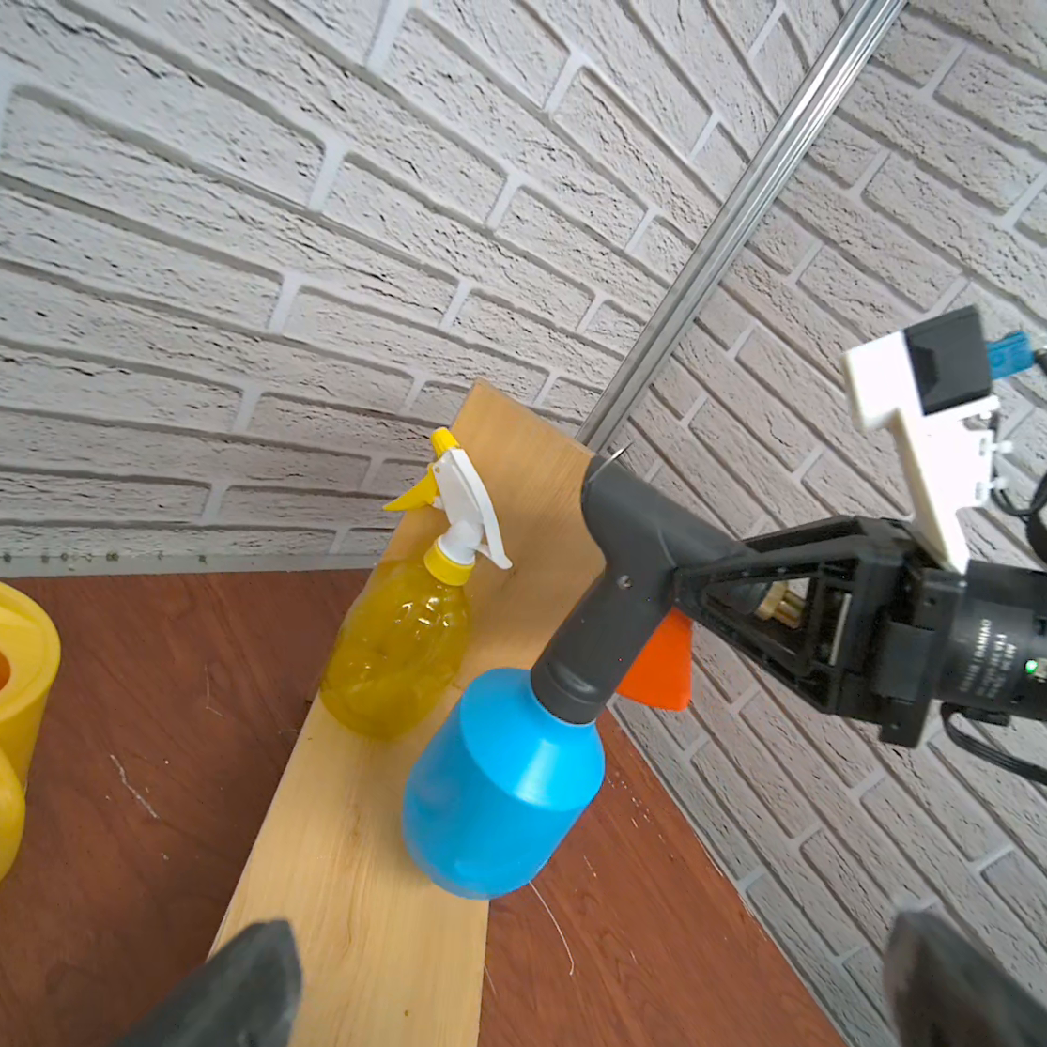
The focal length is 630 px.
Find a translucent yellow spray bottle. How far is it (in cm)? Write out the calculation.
Location: (401, 639)
Edge pixels: (354, 728), (477, 474)
Size in pixels = sqrt((477 - 354)^2 + (728 - 474)^2) = 282 px
True size ≈ 19.2 cm
Depth = focal length * true size / size in pixels = 630 * 19.2 / 282 = 42.9 cm
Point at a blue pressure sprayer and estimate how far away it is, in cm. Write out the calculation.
Location: (508, 777)
Edge pixels: (457, 894), (682, 507)
Size in pixels = sqrt((682 - 457)^2 + (894 - 507)^2) = 448 px
True size ≈ 24.1 cm
Depth = focal length * true size / size in pixels = 630 * 24.1 / 448 = 33.9 cm
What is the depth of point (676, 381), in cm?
78.0
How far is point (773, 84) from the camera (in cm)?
63.0
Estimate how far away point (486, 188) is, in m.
0.52
